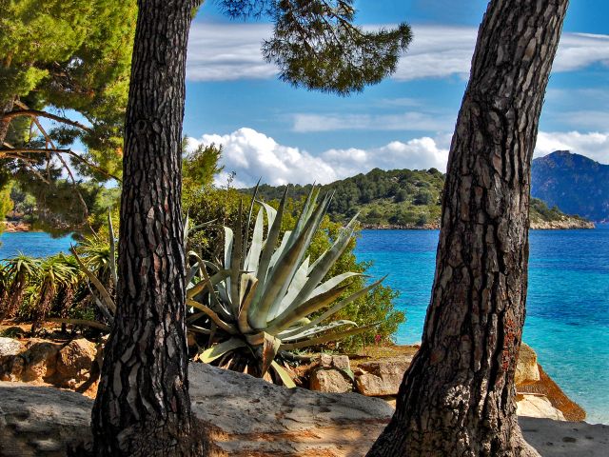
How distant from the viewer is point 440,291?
2.67 meters

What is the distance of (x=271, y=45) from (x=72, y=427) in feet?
17.4

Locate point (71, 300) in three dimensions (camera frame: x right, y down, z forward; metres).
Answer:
(-2.50, 0.77, 7.16)

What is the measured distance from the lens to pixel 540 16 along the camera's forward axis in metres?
2.62

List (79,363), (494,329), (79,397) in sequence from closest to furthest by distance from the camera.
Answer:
1. (494,329)
2. (79,397)
3. (79,363)

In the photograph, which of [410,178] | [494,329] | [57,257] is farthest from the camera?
[410,178]

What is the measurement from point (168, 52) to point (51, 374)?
10.1 feet

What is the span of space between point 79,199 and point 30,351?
314 inches

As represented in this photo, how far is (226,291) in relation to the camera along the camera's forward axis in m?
5.70

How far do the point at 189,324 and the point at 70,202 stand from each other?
26.2ft

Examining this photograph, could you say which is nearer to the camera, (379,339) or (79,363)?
(79,363)

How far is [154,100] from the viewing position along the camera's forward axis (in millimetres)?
2975

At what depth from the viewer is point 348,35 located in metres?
7.81

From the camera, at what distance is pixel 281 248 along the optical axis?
20.0 feet

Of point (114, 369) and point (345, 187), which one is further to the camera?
point (345, 187)

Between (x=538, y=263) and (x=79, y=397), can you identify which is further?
(x=538, y=263)

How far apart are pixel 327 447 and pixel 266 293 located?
2.08 m

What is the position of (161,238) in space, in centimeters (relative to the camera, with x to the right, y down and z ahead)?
(-63, 4, 292)

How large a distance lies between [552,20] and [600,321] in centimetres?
1876

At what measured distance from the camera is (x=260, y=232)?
635 centimetres

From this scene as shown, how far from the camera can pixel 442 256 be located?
268 cm

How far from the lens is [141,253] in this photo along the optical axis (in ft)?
9.49

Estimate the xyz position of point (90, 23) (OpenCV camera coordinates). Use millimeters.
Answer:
(-3288, -3156, 10242)
